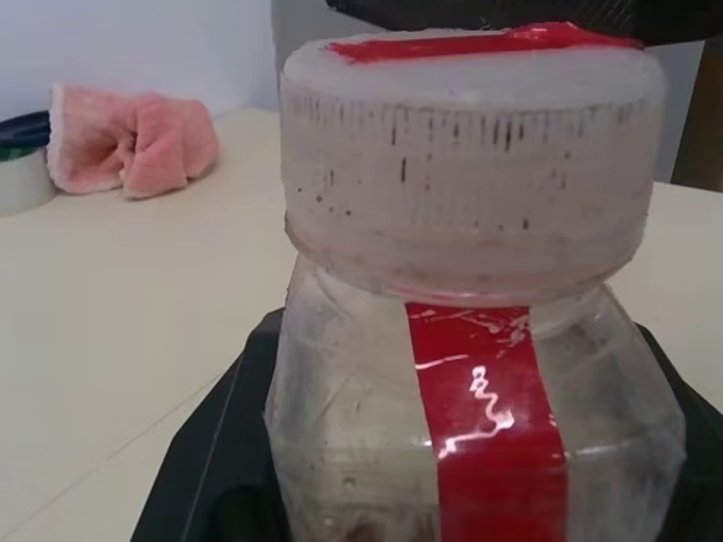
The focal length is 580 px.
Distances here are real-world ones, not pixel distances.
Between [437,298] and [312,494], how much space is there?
0.078 ft

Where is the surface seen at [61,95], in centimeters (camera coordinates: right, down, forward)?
(-26.2, -15.4, 50.7)

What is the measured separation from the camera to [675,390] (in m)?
0.068

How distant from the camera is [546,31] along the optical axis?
66mm

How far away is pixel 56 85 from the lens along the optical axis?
510mm

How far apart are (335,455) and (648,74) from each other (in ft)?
0.166

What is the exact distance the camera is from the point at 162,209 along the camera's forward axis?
491mm

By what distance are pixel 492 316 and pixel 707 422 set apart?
0.099 ft

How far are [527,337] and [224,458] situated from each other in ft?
0.115

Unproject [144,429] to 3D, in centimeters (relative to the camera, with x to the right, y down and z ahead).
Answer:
(-10.0, 7.4, 27.0)

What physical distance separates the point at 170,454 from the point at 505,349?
0.039m

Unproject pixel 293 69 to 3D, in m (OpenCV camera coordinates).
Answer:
(-0.007, -0.021, 0.060)

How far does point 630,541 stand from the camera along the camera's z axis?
6.0 centimetres

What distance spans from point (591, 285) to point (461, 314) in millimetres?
14

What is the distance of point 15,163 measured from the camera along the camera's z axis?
48.0cm

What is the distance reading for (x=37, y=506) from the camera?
0.236 meters

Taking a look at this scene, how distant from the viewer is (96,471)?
250mm

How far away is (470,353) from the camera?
6.0 centimetres
